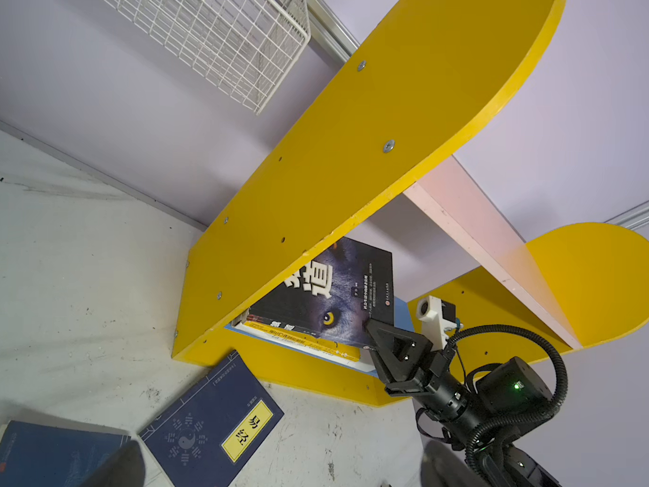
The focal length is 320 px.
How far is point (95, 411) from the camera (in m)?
0.392
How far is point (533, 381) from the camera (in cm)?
37.7
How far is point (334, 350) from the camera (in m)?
0.464
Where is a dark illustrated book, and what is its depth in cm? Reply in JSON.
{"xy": [337, 293], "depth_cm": 43.2}
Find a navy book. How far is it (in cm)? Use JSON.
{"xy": [205, 437], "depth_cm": 45.6}
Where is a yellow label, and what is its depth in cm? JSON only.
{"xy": [258, 417], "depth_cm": 50.9}
